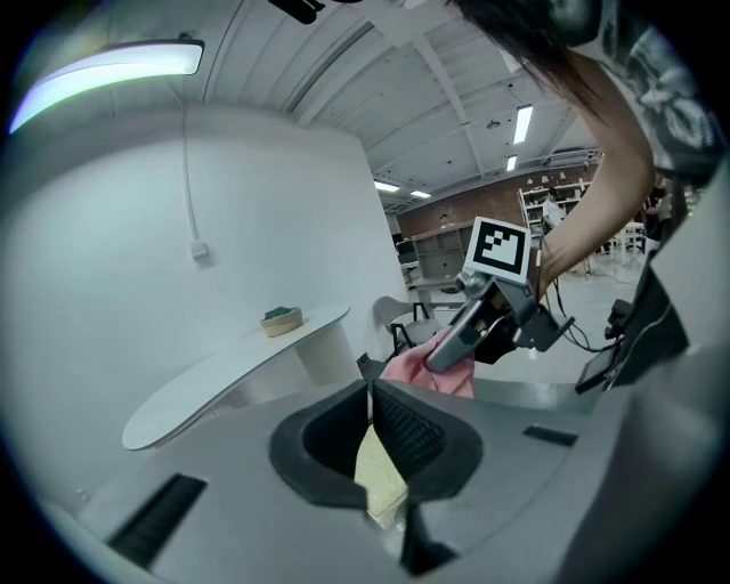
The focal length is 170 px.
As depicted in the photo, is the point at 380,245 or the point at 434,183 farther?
the point at 434,183

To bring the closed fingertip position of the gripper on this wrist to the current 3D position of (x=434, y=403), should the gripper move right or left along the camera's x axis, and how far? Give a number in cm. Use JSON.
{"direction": "right", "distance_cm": 2.5}

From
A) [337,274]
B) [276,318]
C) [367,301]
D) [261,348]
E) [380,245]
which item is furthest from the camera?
[380,245]

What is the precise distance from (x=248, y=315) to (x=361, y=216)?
1474 mm

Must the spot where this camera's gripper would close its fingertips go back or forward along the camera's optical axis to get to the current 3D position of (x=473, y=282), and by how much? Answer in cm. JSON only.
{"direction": "forward", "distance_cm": 7.6}

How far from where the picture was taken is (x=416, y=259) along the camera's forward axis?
4.308 meters

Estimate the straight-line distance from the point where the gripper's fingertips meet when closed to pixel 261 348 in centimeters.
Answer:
75.1

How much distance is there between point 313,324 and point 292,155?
4.933ft

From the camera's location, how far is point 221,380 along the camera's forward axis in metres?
0.464

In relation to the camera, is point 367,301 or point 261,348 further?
point 367,301

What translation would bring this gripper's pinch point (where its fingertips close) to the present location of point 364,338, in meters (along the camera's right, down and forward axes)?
(-0.023, 0.402, 1.548)

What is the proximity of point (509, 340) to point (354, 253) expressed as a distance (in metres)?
1.592

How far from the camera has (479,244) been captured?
0.160 meters

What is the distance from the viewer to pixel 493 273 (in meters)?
0.150

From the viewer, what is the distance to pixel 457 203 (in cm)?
461.8

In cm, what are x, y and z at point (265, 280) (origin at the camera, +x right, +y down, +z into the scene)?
(-67.6, -8.1, 105.9)

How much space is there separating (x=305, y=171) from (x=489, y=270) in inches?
67.92

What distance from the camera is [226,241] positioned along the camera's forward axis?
2.899 feet

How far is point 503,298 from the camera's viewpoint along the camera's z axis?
154mm

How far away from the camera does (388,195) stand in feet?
14.708

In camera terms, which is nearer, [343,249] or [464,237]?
[343,249]

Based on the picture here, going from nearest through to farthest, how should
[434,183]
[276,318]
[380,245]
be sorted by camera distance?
[276,318]
[380,245]
[434,183]

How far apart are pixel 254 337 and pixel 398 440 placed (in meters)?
1.051

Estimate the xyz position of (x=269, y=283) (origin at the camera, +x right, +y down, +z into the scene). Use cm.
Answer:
(-65.1, -5.8, 107.7)

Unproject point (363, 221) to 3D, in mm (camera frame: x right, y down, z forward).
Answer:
(-29, -782, 1831)

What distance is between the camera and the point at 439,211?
16.017ft

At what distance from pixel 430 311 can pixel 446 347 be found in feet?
7.737
